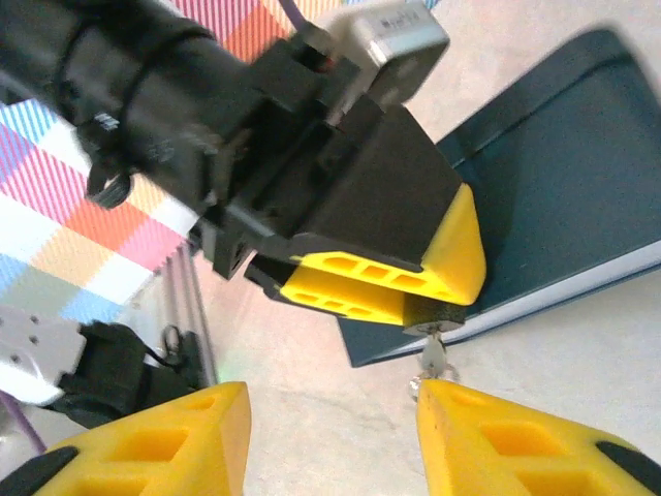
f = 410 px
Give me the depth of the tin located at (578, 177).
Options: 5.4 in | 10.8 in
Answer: 5.4 in
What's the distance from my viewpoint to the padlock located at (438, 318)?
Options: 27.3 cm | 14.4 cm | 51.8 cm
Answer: 14.4 cm
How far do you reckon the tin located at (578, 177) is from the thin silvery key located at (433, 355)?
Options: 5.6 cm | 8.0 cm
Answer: 8.0 cm
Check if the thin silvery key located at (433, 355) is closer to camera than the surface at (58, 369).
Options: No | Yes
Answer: Yes
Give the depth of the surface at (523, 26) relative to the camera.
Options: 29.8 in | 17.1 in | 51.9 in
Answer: 17.1 in
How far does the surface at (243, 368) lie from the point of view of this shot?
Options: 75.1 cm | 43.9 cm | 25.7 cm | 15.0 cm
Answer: 43.9 cm
